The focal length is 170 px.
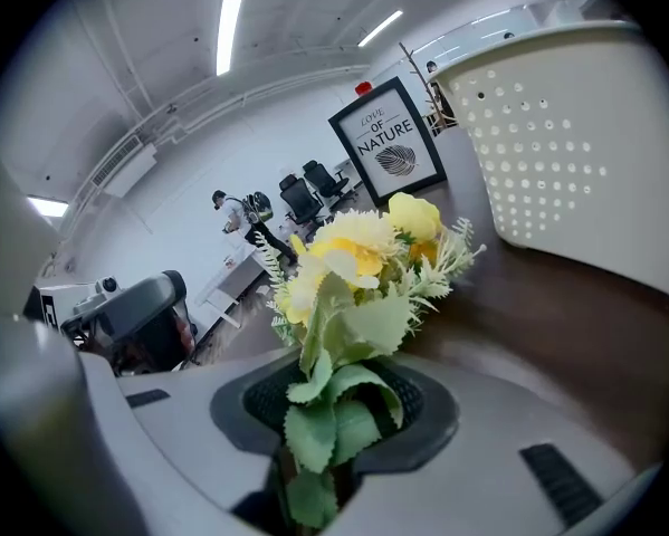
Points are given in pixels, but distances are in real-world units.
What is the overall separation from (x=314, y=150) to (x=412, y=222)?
13.286ft

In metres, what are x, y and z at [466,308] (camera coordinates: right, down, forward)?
(0.100, 0.031, 0.107)

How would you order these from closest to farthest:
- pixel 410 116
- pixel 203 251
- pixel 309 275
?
pixel 309 275
pixel 410 116
pixel 203 251

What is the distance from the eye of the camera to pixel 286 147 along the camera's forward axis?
296.4 cm

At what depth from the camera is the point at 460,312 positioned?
0.11 meters

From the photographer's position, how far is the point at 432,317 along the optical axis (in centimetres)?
12.0

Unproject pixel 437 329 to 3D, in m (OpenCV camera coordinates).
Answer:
(0.077, 0.047, 0.111)

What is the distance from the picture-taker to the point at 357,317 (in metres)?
0.08

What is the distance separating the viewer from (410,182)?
0.29 metres

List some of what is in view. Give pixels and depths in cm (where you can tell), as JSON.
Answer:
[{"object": "basket", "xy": [576, 140]}, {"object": "blooms", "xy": [359, 252], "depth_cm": 9.9}, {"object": "leafy stems", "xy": [318, 431]}]

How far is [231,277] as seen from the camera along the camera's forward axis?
2.73 metres

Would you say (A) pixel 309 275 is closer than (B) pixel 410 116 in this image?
Yes

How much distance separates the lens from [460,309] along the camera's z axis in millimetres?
109

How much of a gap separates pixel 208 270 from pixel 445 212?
350.6 cm

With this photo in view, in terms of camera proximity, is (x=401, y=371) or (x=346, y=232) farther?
(x=346, y=232)

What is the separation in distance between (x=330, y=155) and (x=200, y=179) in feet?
8.86

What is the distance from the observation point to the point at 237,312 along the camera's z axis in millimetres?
2746
